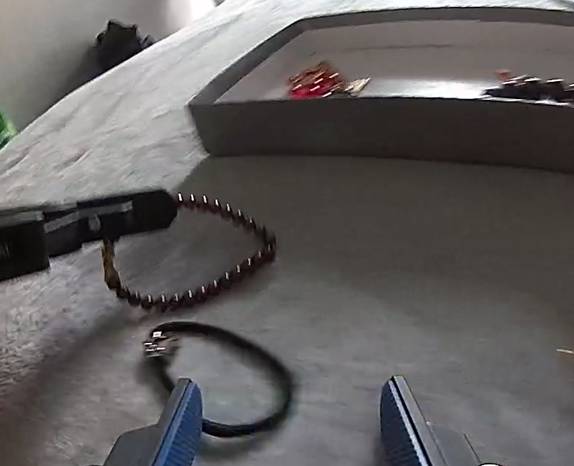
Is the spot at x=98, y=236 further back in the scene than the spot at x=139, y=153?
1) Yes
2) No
2) No
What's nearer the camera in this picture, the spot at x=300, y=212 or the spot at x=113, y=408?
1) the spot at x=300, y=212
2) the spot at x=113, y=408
2) the spot at x=113, y=408
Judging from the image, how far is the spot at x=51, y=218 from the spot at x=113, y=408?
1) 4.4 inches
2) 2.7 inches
2) 2.7 inches
